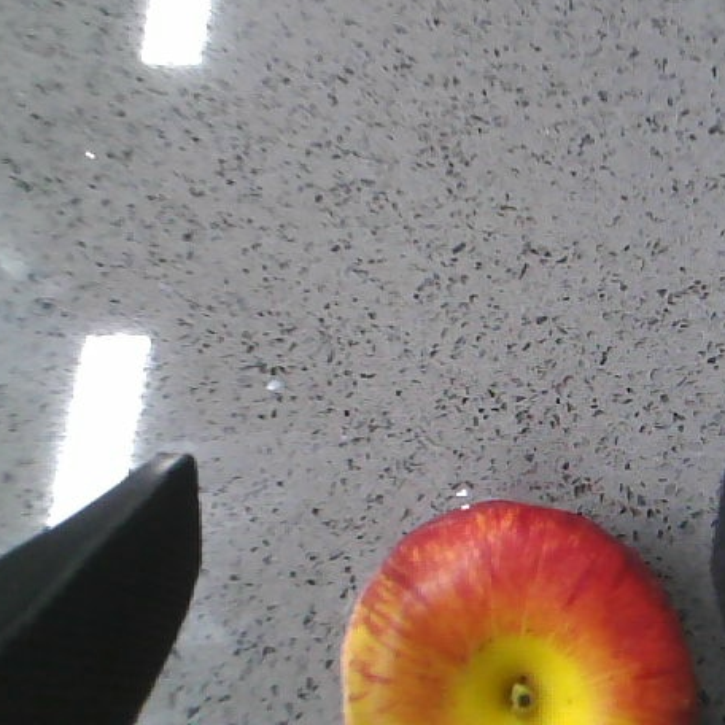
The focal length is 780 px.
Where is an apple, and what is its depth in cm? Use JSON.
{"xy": [506, 614], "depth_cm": 14.6}
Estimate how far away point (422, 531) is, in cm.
16.2
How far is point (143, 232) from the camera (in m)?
0.24
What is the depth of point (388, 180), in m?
0.25
